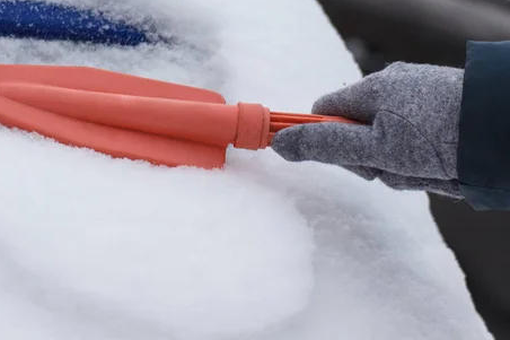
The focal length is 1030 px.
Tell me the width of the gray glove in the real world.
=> 10 cm
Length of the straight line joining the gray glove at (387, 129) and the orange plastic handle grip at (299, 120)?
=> 8 cm
